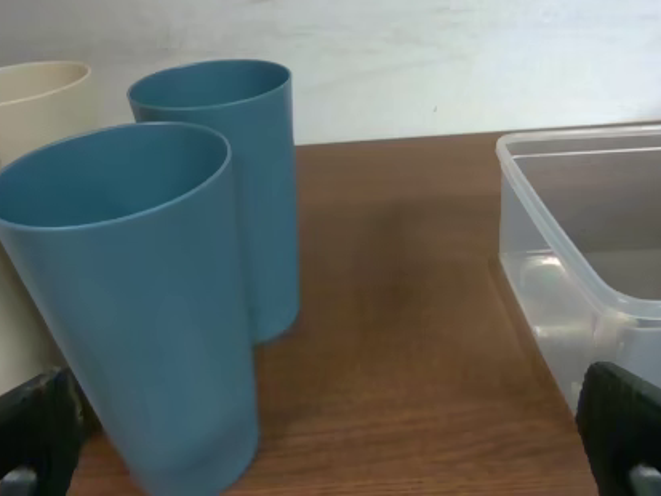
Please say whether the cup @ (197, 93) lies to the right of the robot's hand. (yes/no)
No.

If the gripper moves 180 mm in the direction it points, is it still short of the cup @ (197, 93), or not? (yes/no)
Yes.

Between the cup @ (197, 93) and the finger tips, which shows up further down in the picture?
The finger tips.

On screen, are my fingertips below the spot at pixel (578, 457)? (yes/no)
No.

